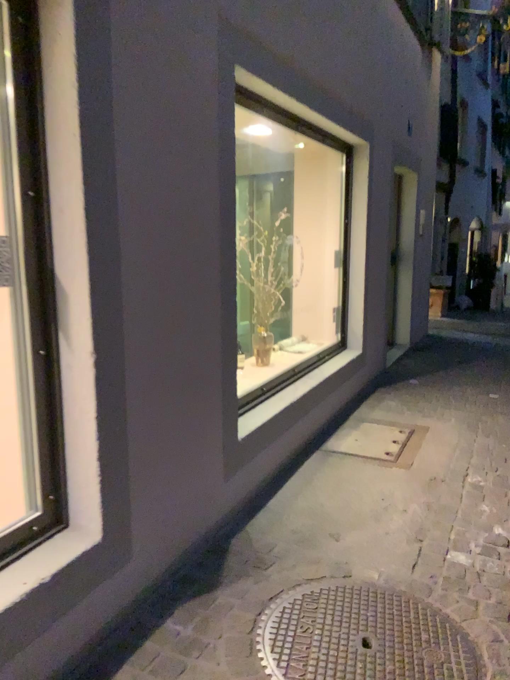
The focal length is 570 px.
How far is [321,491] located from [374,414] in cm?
141

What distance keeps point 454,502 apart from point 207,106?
7.33ft

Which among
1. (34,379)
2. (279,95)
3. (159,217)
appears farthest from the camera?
(279,95)

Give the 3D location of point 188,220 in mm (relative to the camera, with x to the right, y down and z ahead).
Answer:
(-253, -433, 2191)

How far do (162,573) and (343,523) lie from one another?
3.01 feet

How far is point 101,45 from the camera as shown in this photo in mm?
1668

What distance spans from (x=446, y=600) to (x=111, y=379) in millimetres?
1477

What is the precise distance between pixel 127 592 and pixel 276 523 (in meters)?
0.88

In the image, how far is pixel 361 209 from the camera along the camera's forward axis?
4.75 m

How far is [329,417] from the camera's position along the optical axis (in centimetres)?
405

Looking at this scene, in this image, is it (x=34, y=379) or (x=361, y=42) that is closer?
(x=34, y=379)

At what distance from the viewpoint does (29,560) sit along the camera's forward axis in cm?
167

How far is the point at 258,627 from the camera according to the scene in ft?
6.35

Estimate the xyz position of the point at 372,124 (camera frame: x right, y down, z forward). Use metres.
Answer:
(1.00, -1.75, 4.78)

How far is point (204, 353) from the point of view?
2.38m

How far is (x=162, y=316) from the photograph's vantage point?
6.75 feet

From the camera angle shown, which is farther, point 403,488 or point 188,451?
point 403,488

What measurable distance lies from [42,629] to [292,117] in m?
2.90

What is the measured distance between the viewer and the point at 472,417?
425 cm

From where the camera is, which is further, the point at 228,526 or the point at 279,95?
the point at 279,95

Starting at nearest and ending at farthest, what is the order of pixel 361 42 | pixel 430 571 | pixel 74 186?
pixel 74 186, pixel 430 571, pixel 361 42

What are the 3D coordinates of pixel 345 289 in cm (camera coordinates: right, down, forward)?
(77, -36, 480)

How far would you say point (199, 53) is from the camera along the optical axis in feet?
7.13
